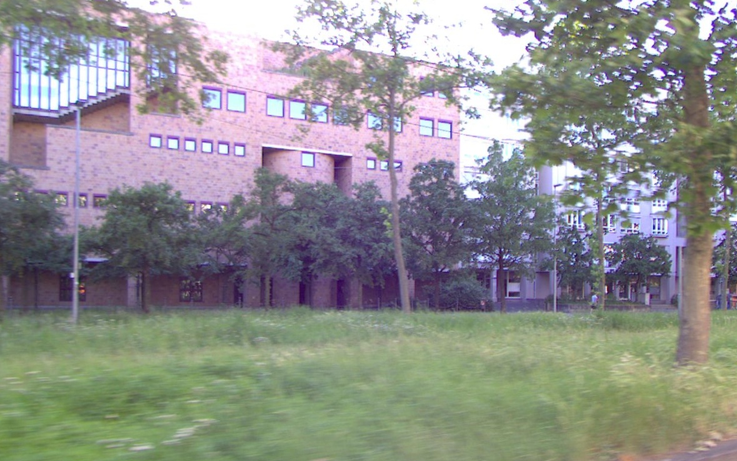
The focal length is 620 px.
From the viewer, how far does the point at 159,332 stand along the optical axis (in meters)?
12.8

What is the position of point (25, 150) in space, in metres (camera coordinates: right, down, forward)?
(-24.51, -5.40, 44.89)

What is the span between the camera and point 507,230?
38515 mm

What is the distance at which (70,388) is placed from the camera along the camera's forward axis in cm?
553

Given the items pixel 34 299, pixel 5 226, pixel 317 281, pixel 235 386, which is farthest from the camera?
pixel 317 281

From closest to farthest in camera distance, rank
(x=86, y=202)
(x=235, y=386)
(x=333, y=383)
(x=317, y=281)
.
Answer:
(x=235, y=386)
(x=333, y=383)
(x=86, y=202)
(x=317, y=281)

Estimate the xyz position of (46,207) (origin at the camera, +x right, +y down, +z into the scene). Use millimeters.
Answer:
(-12188, -782, 23598)

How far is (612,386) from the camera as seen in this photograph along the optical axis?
5683 mm

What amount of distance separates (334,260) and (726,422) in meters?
26.6

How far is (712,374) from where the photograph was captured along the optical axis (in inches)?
268

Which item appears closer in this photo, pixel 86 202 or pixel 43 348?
pixel 43 348

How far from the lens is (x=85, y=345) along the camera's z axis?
10549 millimetres

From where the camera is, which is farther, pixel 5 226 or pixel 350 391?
pixel 5 226

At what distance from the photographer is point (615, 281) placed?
56.4m

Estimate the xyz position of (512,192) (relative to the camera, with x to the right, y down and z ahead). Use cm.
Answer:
(911, -225, 3909)

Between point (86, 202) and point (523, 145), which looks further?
point (86, 202)

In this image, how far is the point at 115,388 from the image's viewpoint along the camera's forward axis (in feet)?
17.1

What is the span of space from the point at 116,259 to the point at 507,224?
2310 centimetres

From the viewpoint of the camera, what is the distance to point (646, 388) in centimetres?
572

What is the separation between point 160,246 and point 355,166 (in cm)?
2597

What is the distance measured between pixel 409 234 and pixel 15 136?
96.5 ft

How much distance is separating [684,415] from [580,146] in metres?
3.25

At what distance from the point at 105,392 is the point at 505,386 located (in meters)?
3.41
